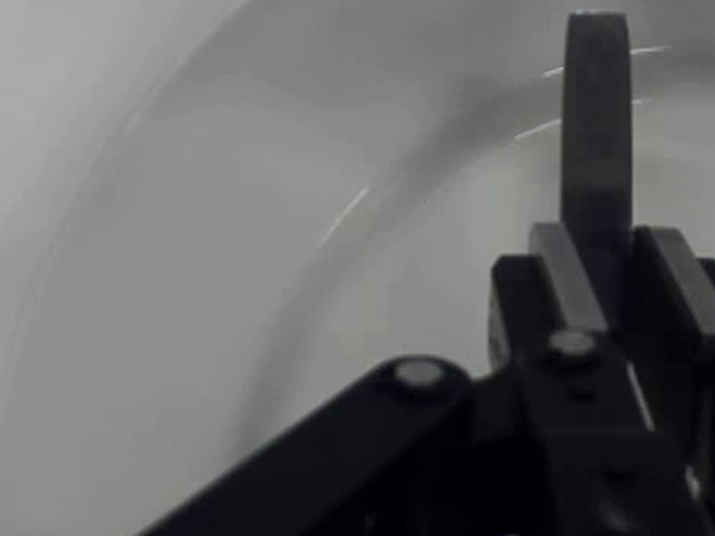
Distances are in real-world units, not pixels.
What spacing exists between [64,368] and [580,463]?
110mm

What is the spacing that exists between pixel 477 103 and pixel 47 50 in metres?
0.09

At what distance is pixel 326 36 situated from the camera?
0.594 feet

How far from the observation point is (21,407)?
0.601 feet

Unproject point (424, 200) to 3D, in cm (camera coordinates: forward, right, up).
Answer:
(19.6, 1.2, 1.3)

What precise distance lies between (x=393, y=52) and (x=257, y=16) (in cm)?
2.4

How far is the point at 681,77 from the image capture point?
194mm

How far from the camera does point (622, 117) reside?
0.17m

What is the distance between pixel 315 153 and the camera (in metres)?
0.19

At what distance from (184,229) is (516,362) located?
7.8 centimetres

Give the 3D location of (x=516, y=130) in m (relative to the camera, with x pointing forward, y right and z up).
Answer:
(0.195, 0.029, 0.026)

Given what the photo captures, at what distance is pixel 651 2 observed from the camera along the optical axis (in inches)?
7.36

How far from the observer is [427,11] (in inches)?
7.20

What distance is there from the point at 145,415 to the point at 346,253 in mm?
45

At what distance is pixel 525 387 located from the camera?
0.12 meters

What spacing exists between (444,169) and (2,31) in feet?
0.30

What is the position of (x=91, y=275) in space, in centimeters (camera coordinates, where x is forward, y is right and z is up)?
(18.3, -4.5, -0.1)

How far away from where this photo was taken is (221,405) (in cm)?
19.2
